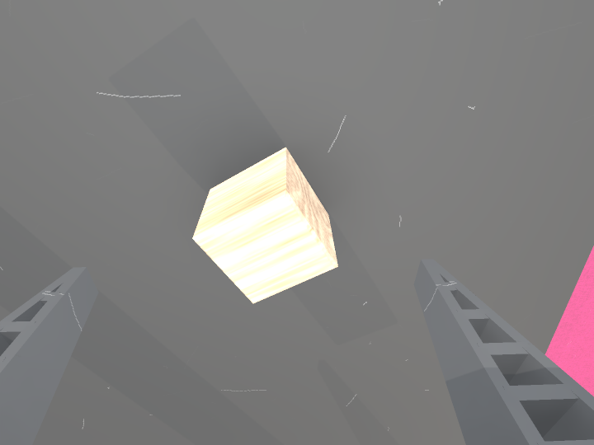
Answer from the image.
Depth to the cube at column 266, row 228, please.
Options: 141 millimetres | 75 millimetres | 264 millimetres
141 millimetres
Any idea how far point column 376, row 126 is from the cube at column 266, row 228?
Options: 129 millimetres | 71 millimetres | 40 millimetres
71 millimetres
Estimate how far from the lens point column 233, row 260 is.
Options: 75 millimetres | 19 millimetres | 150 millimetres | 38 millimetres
150 millimetres
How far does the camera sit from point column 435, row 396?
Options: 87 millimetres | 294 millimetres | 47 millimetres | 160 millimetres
294 millimetres
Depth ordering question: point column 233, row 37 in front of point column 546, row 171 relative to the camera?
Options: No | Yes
Yes
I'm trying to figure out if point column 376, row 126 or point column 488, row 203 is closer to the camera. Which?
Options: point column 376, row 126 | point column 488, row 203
point column 376, row 126
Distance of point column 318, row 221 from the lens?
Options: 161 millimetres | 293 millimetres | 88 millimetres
161 millimetres
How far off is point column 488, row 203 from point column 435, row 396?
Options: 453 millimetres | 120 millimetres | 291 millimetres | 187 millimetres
187 millimetres
